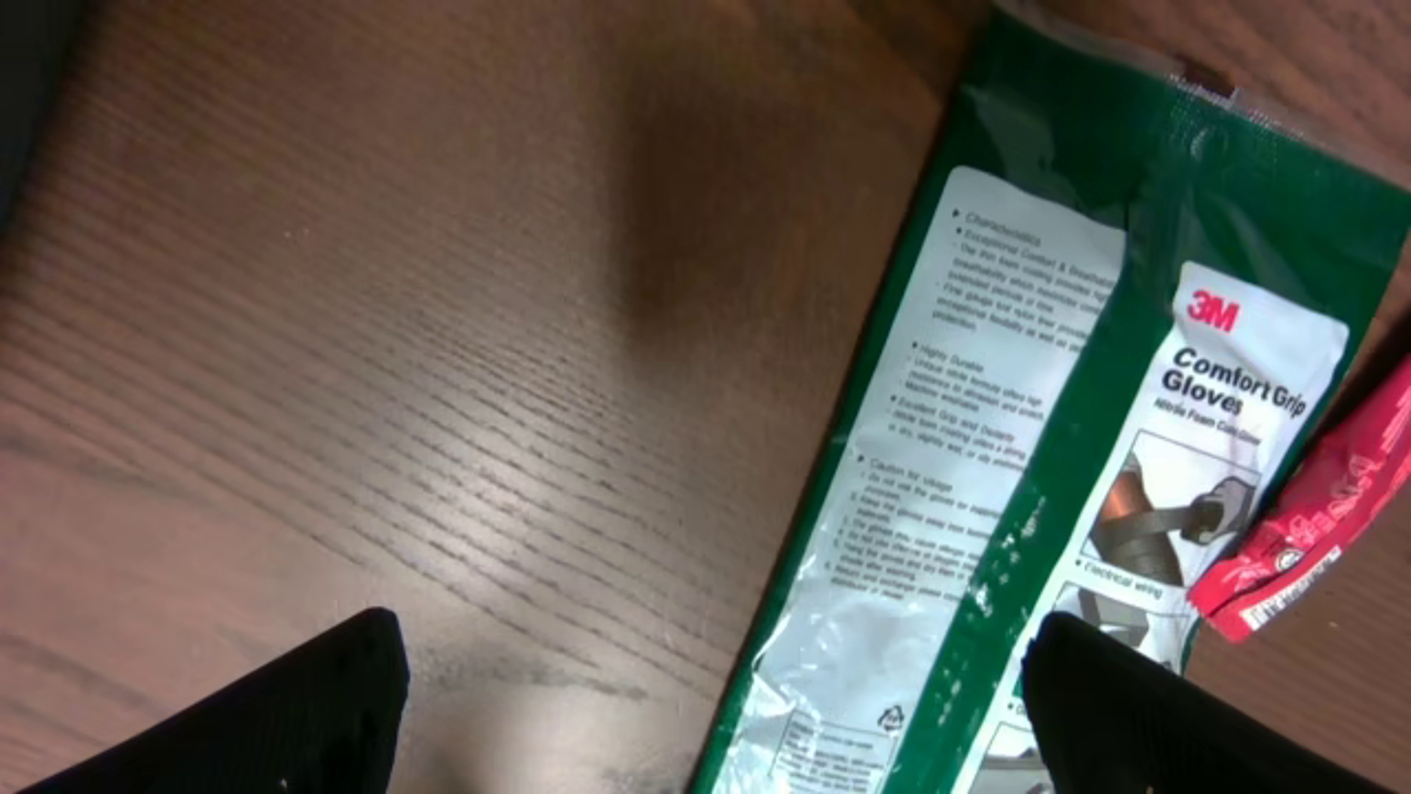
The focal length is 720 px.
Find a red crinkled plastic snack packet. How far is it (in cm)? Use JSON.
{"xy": [1354, 470], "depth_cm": 20.1}
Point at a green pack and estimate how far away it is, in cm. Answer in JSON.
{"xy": [1143, 261], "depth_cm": 18.8}
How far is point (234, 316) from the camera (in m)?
0.189
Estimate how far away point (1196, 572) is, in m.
0.205
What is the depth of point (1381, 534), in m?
0.221
